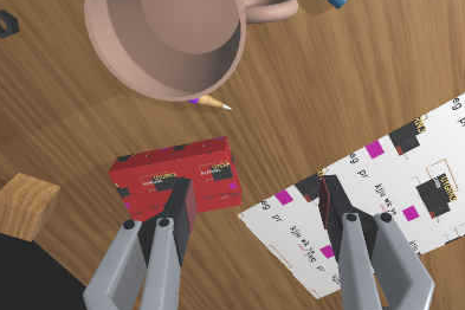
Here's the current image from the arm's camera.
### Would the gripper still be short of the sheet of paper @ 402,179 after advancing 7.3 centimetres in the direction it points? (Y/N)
Y

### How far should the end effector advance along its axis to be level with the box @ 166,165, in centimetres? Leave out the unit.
12.6

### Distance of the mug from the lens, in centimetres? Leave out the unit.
27.2

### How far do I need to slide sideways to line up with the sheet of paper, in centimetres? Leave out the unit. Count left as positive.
-17.4

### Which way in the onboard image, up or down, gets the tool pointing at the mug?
up

